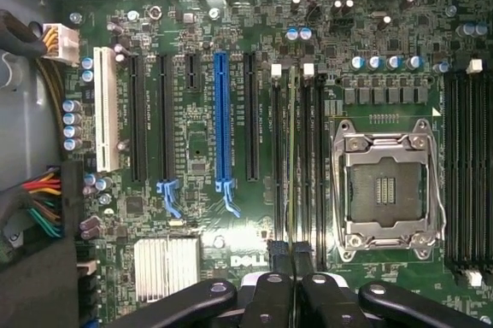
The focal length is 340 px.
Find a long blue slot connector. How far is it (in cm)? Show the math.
Position in the image: (220, 124)
Edge pixels: (216, 52), (228, 210)
Size in pixels = √((228 − 216)² + (210 − 52)²) = 158 px
True size ≈ 10.9 cm
Depth = focal length × true size / size in pixels = 340 × 10.9 / 158 = 23.5 cm
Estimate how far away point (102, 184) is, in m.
0.237
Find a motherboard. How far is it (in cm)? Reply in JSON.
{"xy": [196, 175], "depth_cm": 24.5}
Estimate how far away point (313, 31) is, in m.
0.243
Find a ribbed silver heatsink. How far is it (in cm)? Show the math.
Position in the image: (167, 263)
Edge pixels: (135, 270), (200, 267)
Size in pixels = √((200 − 135)² + (270 − 267)²) = 65 px
True size ≈ 4.5 cm
Depth = focal length × true size / size in pixels = 340 × 4.5 / 65 = 23.5 cm
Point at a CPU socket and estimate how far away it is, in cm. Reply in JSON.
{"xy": [384, 190], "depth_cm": 24.2}
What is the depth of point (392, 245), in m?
0.241
